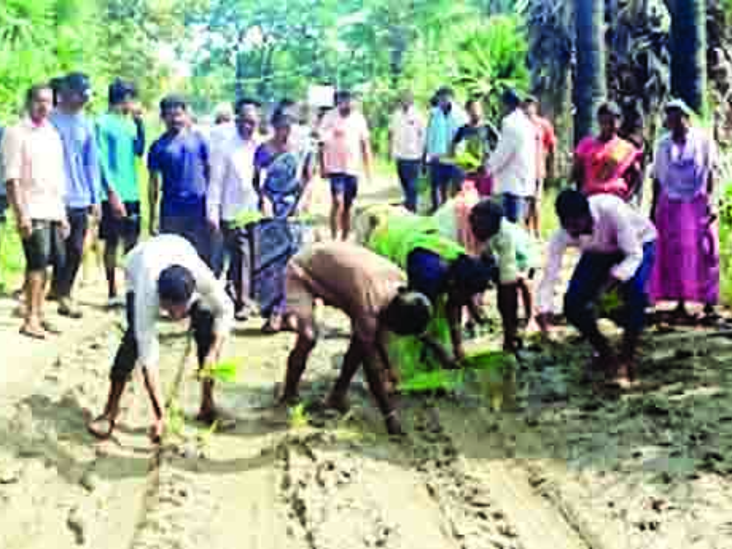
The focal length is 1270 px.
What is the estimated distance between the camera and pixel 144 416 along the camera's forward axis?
310 inches

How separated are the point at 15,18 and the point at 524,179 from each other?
9655 millimetres

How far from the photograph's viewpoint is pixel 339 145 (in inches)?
570

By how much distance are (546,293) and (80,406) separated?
3.03 m

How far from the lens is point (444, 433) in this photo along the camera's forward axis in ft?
24.6

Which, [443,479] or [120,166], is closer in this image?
[443,479]

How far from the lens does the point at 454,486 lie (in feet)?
21.6

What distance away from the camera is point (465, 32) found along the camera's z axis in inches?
948

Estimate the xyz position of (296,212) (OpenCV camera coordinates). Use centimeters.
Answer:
(-57, -51, 1041)

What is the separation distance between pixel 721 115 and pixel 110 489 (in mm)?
13025

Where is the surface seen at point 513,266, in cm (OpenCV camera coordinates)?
(101, -5, 869)

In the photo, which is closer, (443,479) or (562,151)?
(443,479)

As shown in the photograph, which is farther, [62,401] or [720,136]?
[720,136]

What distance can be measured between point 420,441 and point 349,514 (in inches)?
51.0

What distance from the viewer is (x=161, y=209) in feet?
34.3

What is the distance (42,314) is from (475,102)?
6.39 m

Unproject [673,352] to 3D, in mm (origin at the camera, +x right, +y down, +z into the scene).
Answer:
(2175, 551, 8974)

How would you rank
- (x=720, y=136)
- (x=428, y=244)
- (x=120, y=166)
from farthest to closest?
(x=720, y=136)
(x=120, y=166)
(x=428, y=244)

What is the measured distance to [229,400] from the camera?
834 cm

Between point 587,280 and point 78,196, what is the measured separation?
177 inches

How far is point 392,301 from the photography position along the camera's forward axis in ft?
23.1

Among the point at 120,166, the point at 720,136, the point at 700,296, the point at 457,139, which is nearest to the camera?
the point at 700,296

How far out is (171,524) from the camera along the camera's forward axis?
5996mm
